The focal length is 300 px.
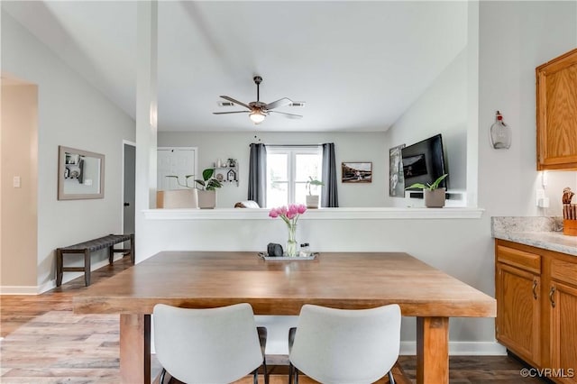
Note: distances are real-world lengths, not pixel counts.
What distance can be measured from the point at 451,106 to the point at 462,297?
3.10 meters

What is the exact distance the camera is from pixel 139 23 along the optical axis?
234 centimetres

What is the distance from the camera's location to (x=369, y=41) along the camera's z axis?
3.41 metres

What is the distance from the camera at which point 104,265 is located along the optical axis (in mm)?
4766

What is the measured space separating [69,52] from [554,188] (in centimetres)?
519

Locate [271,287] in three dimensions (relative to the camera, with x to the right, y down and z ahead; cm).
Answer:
(-7, 42, 135)

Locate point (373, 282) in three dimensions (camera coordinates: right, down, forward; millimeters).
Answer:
(394, 419, 1410)

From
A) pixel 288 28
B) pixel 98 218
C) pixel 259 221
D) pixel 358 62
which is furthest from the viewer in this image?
pixel 98 218

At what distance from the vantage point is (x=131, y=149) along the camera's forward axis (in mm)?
6246

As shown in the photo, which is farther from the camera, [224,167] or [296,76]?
[224,167]

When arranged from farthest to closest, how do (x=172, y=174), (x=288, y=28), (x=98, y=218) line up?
(x=172, y=174), (x=98, y=218), (x=288, y=28)

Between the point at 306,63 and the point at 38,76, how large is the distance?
314 cm

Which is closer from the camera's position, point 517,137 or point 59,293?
point 517,137

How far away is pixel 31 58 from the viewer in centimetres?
340

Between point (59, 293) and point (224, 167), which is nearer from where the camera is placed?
point (59, 293)

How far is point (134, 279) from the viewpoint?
1449 mm

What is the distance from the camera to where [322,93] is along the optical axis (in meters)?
4.63

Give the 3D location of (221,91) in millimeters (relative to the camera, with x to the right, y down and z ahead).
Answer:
(-1015, -1519, 4602)

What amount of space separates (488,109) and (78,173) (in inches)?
190

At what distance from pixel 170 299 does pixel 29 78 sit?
3659mm

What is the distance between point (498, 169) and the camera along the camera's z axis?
2277 millimetres

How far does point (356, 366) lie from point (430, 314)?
35 centimetres

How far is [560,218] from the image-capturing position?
7.42 ft
